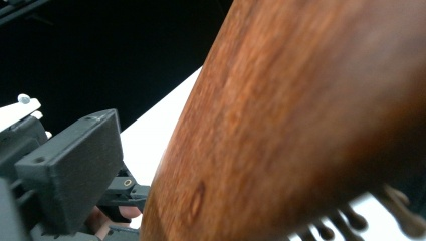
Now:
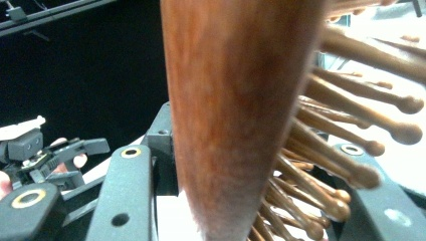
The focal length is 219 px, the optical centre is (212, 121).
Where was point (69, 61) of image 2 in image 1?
[77, 44]
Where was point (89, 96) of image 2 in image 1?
[103, 79]
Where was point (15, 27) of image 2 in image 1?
[15, 12]
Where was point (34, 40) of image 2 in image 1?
[38, 26]
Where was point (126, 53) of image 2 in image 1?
[132, 28]
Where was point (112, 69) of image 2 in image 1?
[120, 48]
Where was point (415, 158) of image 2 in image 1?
out of view
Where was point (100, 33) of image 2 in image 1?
[102, 9]
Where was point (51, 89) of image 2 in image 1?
[65, 76]
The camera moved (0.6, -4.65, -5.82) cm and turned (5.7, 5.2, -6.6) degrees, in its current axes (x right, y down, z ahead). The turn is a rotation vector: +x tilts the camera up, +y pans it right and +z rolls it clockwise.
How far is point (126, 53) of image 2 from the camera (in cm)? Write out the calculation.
Match in image 1: (132, 28)
Lens distortion: small
With the camera's turn undone = (132, 28) rotated by (-5.7, -5.2, 6.6) degrees = (122, 40)
Shift in y = 40 - 53 = -13 px
Pixels from centre = 40 - 121 = -81 px
Depth = (focal length * move down - pixels from centre * move ahead) / shift = (219 * (-4.65) - (-81) * (-5.82)) / (-13) = (-1018.35 - 471.42) / (-13) = -1489.77 / (-13) = 114.6 cm
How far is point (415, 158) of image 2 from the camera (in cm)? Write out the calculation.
Match in image 1: out of view, so can't triangulate
Estimated depth: about 27.8 cm
